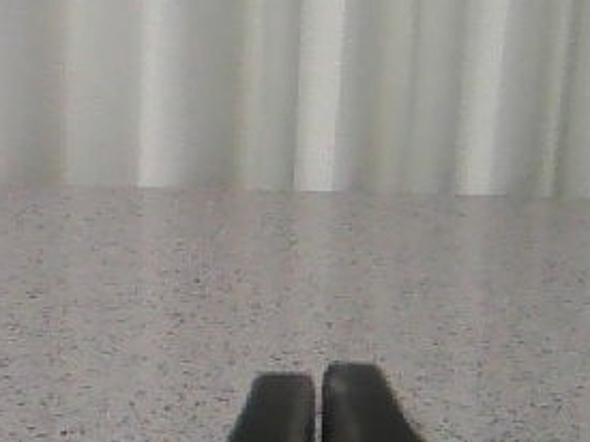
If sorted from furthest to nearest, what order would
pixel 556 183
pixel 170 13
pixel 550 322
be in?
pixel 556 183 → pixel 170 13 → pixel 550 322

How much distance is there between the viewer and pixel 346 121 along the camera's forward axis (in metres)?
0.79

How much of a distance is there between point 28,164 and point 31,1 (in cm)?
12.1

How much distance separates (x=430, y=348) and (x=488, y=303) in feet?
0.25

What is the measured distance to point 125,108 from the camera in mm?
788

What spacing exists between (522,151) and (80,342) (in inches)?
16.98

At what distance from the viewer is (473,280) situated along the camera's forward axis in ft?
2.00

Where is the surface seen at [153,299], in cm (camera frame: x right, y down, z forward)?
(-7.4, 4.1, 56.1)

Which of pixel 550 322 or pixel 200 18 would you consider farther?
pixel 200 18

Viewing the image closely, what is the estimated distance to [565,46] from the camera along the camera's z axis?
2.672ft

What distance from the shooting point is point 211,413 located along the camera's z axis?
17.38 inches

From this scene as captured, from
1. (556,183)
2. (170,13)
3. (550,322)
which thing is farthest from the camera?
(556,183)

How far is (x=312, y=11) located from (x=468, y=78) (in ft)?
0.42

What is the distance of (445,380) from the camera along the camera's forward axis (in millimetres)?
482

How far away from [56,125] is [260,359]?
37.9 cm

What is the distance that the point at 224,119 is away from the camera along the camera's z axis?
0.80 m

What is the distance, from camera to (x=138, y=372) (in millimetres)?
475

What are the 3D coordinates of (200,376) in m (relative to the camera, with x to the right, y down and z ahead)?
(-0.041, 0.068, 0.473)

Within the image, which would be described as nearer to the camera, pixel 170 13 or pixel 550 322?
pixel 550 322

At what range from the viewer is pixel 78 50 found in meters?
0.79

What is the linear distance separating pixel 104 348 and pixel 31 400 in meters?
0.06

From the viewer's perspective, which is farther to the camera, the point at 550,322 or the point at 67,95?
the point at 67,95

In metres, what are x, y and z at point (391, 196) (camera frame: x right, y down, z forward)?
(0.072, -0.018, 0.781)
